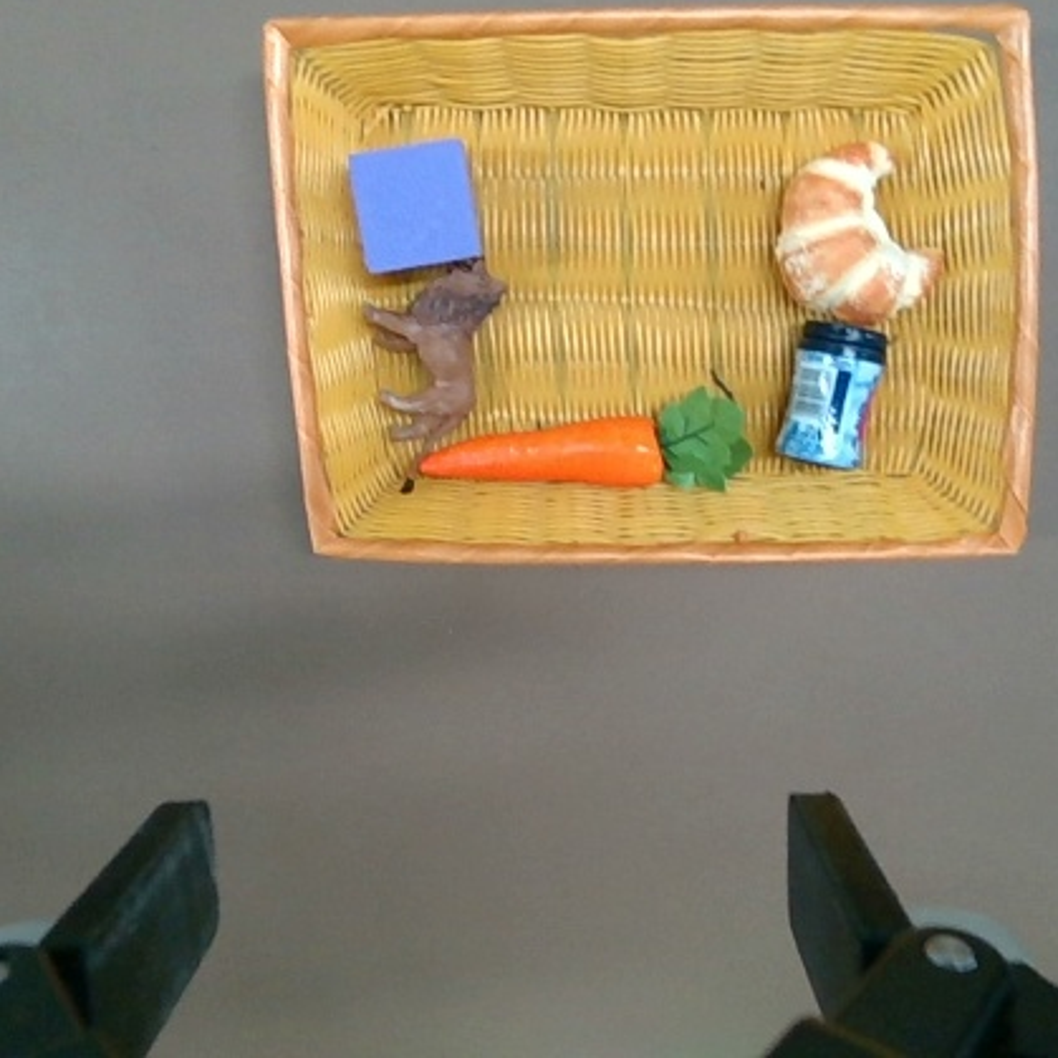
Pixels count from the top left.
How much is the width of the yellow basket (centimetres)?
39.5 centimetres
